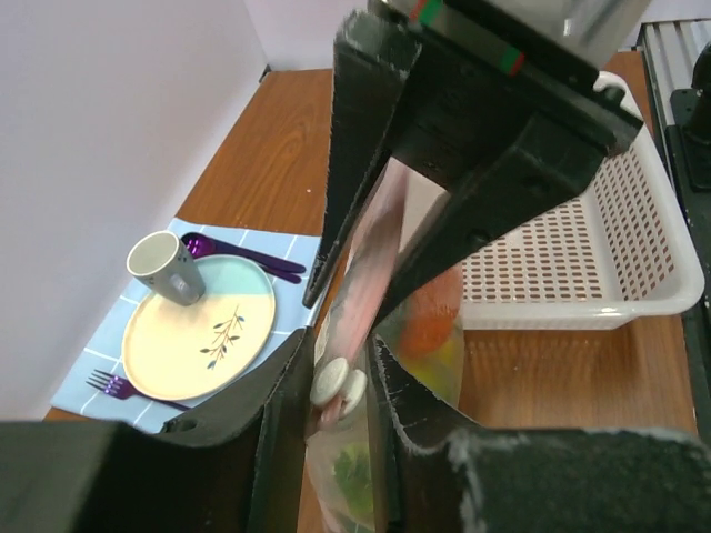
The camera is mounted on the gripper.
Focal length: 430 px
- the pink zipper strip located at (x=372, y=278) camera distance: 16.3 centimeters
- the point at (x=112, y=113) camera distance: 60.4 centimeters
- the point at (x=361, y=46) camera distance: 10.4 centimeters
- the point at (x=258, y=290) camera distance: 56.8 centimeters
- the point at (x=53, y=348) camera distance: 54.9 centimeters
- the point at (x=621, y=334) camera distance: 44.2 centimeters
